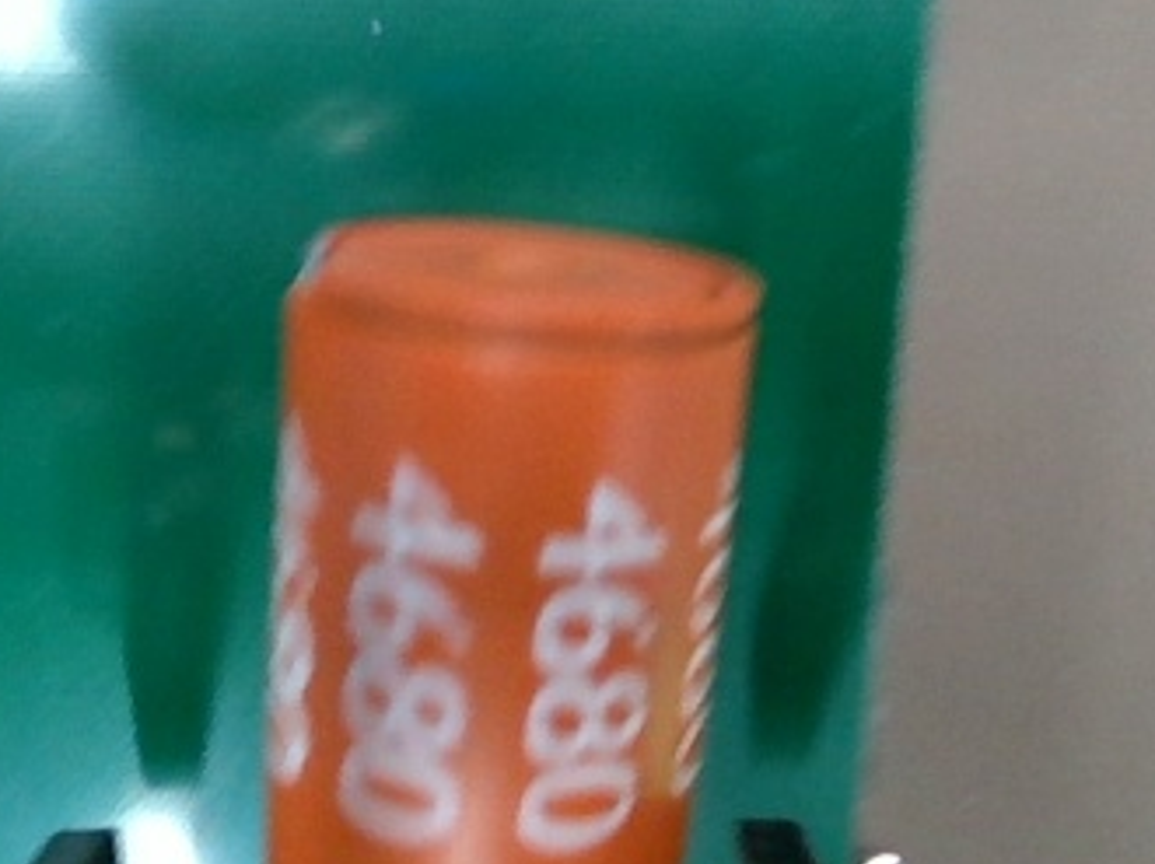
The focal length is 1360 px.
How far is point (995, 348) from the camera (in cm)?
22.7
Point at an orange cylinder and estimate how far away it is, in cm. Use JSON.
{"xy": [502, 687], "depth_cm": 12.0}
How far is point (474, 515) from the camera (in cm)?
11.6
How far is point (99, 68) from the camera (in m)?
0.144
